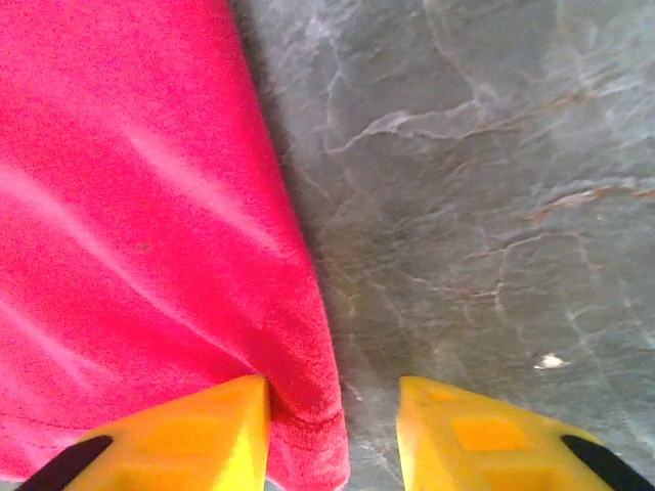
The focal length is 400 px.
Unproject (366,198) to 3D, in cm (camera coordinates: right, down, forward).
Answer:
(0.6, -0.8, 7.1)

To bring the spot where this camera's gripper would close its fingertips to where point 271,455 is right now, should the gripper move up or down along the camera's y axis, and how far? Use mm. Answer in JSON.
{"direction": "down", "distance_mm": 19}

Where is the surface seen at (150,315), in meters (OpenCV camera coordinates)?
(-0.041, 0.017, 0.091)

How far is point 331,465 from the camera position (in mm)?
99

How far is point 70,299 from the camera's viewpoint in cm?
9.3

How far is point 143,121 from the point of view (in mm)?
70

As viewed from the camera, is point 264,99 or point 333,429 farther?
point 333,429

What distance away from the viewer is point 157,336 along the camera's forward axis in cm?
9.2

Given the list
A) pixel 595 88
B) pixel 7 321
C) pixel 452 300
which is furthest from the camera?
pixel 7 321

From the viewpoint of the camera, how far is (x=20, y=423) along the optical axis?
0.397ft

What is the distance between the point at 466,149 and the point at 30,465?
165 mm

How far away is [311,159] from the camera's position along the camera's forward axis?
0.070 m

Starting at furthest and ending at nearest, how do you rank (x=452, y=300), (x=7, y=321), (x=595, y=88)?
(x=7, y=321) > (x=452, y=300) > (x=595, y=88)

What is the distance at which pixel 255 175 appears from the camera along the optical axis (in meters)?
0.070

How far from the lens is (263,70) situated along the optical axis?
65 millimetres

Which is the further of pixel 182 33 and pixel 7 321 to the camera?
pixel 7 321

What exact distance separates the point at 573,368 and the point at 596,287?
1.9 cm

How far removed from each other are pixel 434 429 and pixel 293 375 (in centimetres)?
3.2

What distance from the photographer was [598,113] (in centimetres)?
5.7

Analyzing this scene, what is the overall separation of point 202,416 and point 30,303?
0.187 ft

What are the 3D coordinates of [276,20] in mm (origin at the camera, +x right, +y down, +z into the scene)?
(-8, -34, 61)

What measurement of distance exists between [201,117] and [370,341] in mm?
55

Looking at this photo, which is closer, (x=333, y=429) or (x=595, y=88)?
(x=595, y=88)

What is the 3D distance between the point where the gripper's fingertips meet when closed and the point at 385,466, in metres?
0.030

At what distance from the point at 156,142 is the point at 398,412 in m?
0.078

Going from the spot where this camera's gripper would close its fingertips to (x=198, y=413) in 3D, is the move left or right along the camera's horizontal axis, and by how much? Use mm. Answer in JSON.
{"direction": "left", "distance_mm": 24}

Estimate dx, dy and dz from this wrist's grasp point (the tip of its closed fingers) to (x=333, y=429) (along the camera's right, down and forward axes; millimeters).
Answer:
(0, 9, 1)
